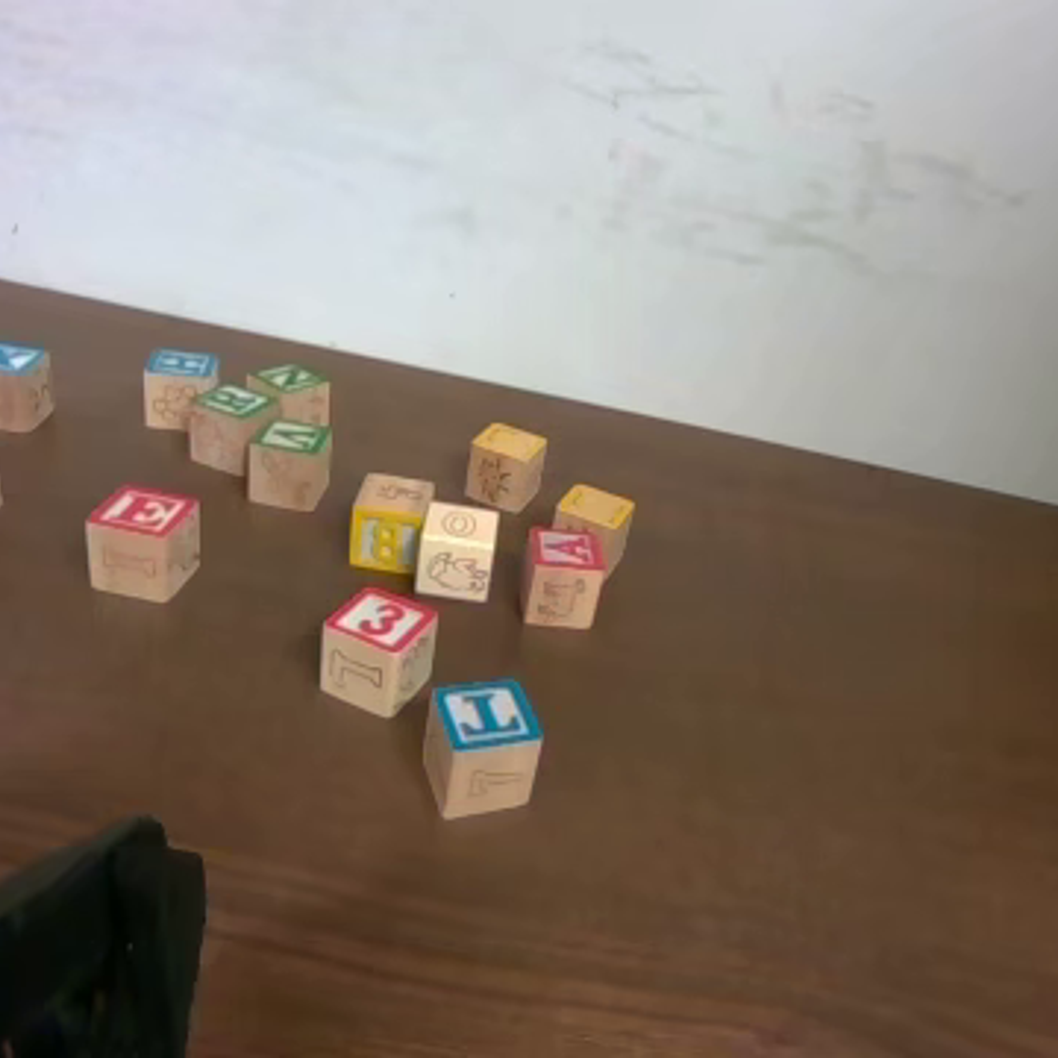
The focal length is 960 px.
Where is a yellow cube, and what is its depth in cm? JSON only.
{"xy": [392, 501], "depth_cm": 41.0}
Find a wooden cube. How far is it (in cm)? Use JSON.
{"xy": [142, 527], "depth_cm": 35.3}
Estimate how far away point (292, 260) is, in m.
0.581
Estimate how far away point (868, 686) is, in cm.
42.5
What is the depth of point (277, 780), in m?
0.307
